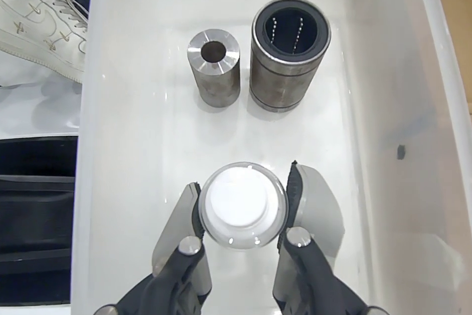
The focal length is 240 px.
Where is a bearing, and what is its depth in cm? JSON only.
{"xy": [288, 60], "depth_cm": 14.8}
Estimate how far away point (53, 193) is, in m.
0.505
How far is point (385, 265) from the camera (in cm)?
18.5
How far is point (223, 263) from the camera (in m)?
0.199
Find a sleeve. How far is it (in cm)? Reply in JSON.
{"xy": [214, 69], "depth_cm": 16.7}
